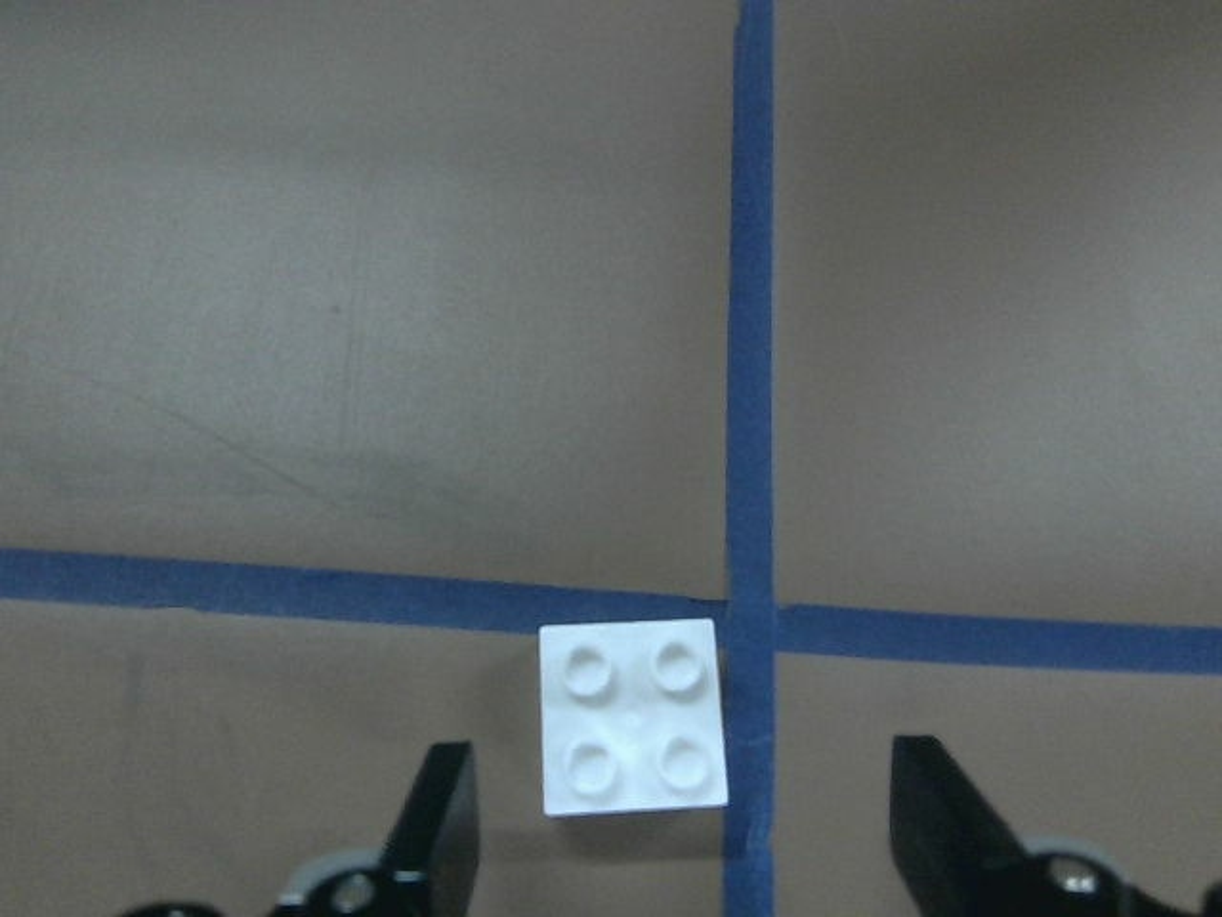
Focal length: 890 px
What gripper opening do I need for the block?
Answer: 3 cm
